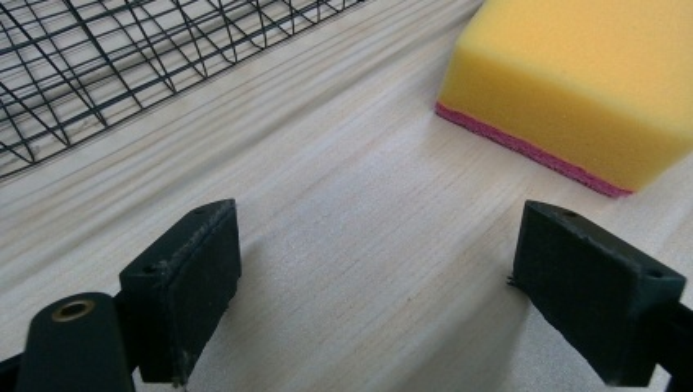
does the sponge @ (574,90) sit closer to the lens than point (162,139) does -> Yes
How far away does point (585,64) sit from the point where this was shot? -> Approx. 10.3 centimetres
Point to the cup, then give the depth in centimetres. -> No cup in this image
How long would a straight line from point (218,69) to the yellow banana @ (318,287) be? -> No yellow banana in view
